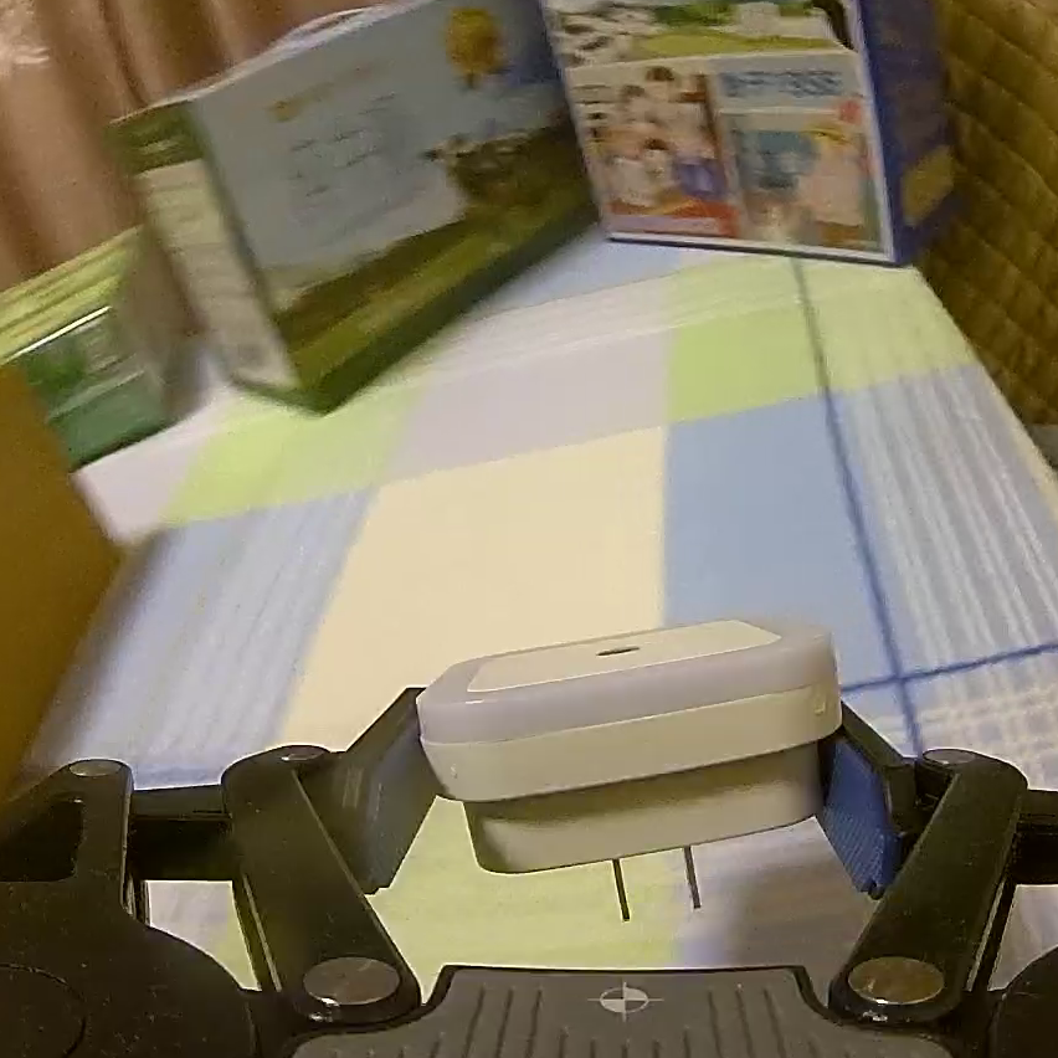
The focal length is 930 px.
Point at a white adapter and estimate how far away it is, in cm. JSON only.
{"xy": [656, 738], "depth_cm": 11.2}
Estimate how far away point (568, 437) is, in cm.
44.6
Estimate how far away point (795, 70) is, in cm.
46.5
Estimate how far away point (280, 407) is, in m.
0.554
